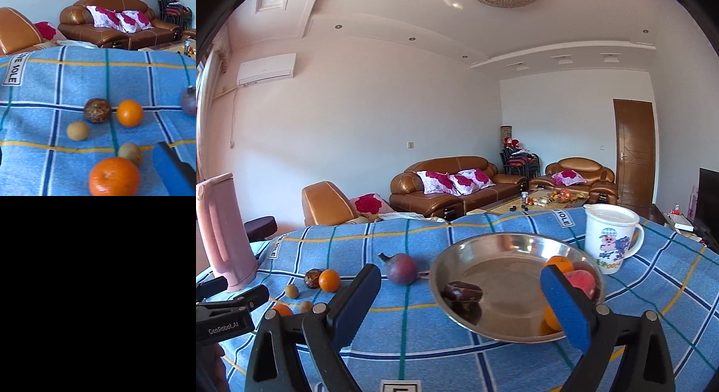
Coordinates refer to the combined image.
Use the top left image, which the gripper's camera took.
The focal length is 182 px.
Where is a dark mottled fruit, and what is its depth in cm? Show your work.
Position in the image: (97, 110)
Opposite edges: (83, 110), (111, 110)
Apparent span = 111 - 83 = 28 px
Physical span ≈ 3.9 cm
Depth = focal length * physical span / apparent span = 182 * 3.9 / 28 = 25.3 cm
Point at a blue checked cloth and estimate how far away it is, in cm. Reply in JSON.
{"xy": [34, 97], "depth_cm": 27.8}
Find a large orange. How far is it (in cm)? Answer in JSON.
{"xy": [114, 180], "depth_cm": 13.7}
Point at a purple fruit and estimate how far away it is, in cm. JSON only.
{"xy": [194, 101], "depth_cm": 23.7}
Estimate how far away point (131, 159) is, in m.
0.18
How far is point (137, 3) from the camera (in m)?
3.01
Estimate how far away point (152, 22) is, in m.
3.06
